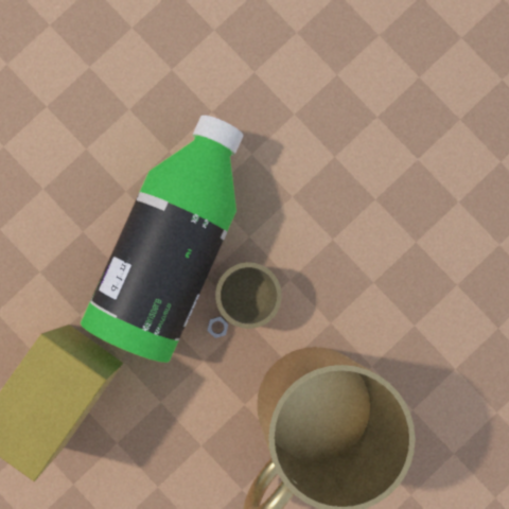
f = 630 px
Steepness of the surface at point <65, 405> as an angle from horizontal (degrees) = 0
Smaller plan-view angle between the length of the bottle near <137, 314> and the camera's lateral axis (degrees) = 66
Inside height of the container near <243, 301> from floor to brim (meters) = 0.031
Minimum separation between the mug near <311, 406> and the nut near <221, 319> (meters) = 0.038
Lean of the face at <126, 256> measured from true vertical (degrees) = 52
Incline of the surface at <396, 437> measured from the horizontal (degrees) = 90
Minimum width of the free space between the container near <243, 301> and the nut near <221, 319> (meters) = 0.004
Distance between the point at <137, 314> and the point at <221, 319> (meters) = 0.075
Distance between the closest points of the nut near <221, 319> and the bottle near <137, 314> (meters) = 0.020
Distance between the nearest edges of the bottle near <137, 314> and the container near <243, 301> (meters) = 0.008
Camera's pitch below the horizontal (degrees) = 86
